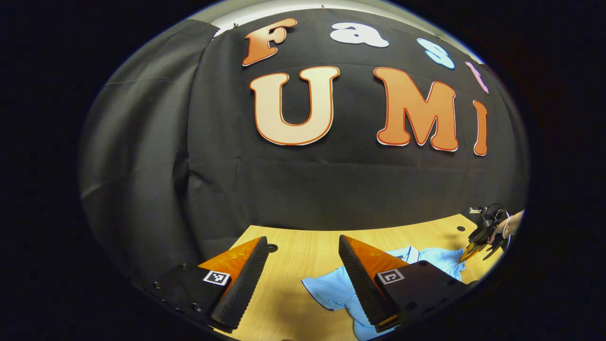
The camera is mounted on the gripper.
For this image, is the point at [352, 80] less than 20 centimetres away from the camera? No.
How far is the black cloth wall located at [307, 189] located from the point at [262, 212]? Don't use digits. Twenty-three centimetres.
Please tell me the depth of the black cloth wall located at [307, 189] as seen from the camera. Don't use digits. Fifty-six centimetres.
